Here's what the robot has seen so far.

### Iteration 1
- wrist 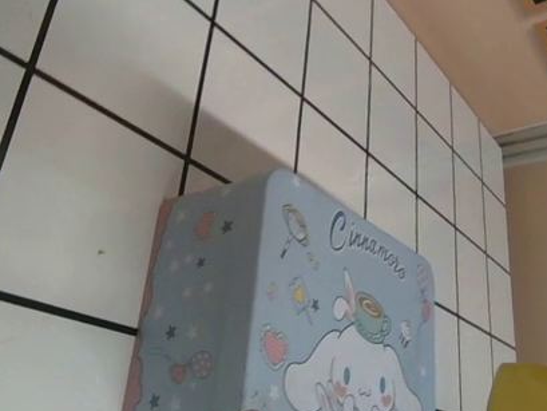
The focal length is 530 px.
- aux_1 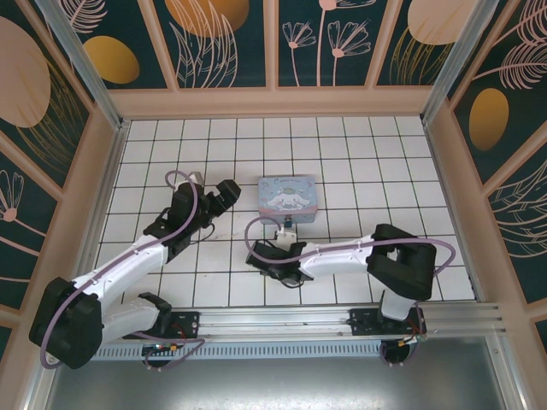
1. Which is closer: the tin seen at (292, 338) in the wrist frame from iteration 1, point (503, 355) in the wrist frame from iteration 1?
the tin seen at (292, 338) in the wrist frame from iteration 1

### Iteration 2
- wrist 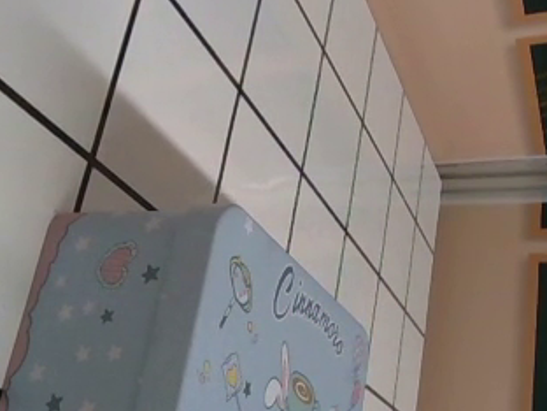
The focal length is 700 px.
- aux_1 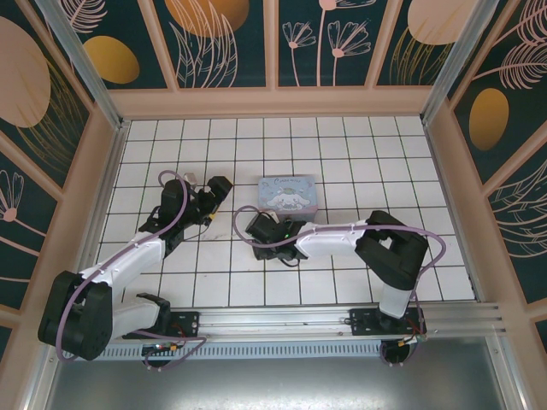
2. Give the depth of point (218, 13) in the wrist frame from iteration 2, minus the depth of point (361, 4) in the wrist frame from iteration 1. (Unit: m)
-0.142 meters

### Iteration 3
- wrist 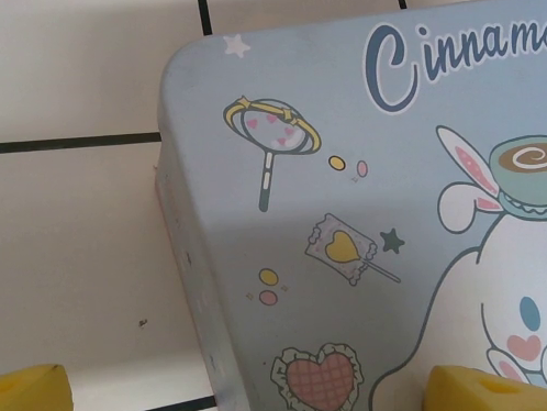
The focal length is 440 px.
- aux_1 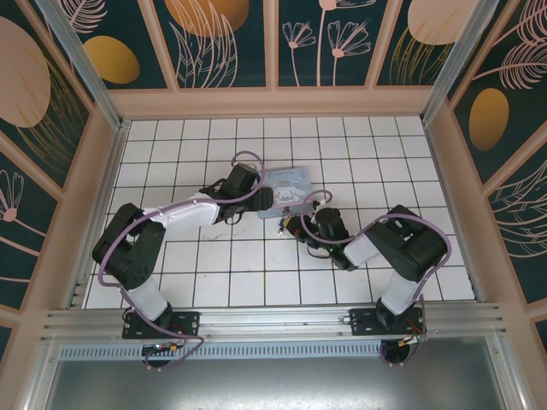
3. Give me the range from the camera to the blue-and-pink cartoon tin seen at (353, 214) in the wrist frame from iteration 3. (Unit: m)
roughly 0.092 meters
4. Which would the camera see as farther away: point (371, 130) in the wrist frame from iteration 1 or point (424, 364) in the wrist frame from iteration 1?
point (371, 130) in the wrist frame from iteration 1
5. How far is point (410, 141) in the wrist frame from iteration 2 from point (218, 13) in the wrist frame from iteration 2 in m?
roughly 0.411 meters
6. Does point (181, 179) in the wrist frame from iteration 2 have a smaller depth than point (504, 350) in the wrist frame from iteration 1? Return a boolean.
true
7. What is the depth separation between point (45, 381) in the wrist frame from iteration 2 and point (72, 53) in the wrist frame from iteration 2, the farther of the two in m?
roughly 0.046 meters
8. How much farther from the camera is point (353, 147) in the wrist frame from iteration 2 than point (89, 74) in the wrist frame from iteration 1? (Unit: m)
0.327 meters
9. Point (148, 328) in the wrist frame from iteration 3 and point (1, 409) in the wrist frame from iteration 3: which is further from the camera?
point (148, 328) in the wrist frame from iteration 3
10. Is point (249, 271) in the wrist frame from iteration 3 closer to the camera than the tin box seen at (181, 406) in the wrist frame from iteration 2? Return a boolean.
true
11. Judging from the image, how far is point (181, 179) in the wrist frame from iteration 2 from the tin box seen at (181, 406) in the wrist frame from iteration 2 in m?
roughly 0.160 meters
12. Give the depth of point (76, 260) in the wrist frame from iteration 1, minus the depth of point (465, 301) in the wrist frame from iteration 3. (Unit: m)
0.135 meters
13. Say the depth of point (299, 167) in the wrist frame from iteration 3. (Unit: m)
roughly 0.091 meters
